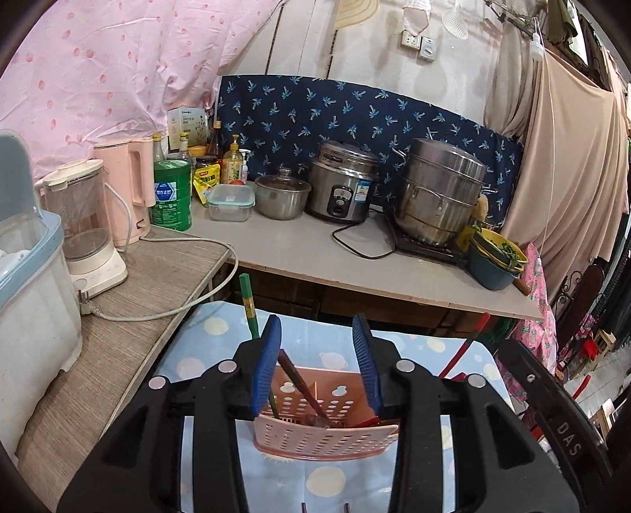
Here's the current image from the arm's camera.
Pixel 514,344 closer than 2.3 in to the lens? Return JSON.
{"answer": false}
camera distance: pixel 156,168 less than pixel 297,48? Return JSON.
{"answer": true}
Along the viewing direction, how far away is pixel 271,349? Answer in inches. Return JSON.
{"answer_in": 3.8}
Estimate the real-world distance between pixel 365,217 and pixel 514,344. Answer in inches. Return JSON.
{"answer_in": 31.7}
what is the distance from camera to pixel 118,163 minus the distance to pixel 189,386
Answer in inches. Return JSON.
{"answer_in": 11.2}
From where this photo was taken, how far away is pixel 365,217? Answer in inches. Return JSON.
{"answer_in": 35.1}
